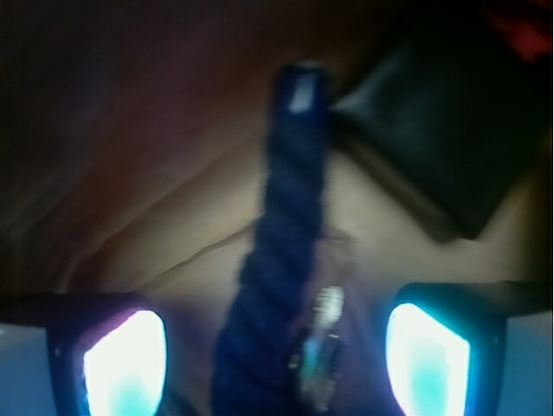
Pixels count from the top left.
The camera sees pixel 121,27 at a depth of 8.2 cm.
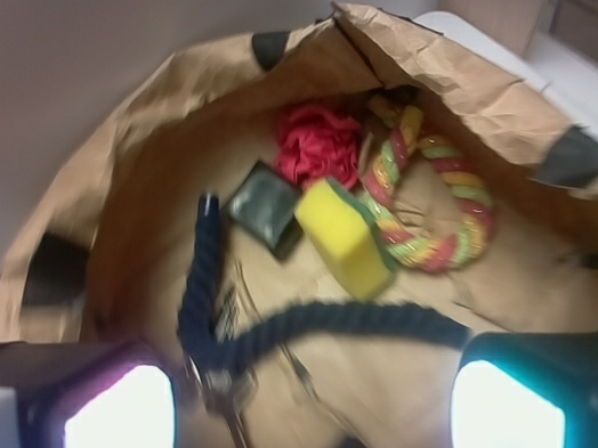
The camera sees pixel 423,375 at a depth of 19.9 cm.
